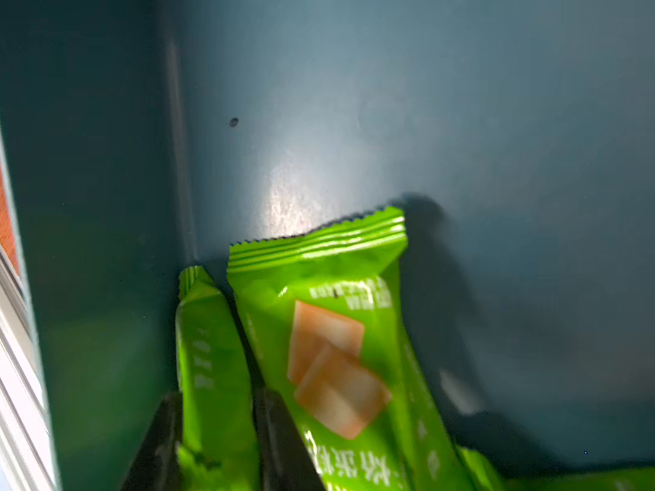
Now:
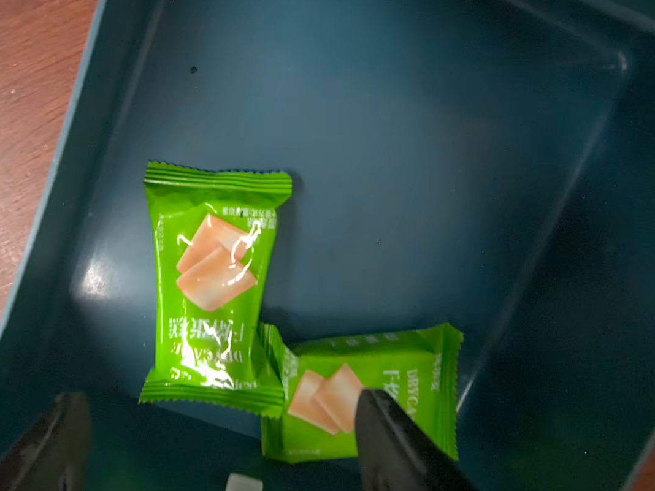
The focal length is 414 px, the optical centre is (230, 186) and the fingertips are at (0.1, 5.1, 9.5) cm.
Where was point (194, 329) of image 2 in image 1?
[339, 464]
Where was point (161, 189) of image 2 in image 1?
[243, 278]
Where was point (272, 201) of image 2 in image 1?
[375, 262]
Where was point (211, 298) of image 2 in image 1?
[345, 418]
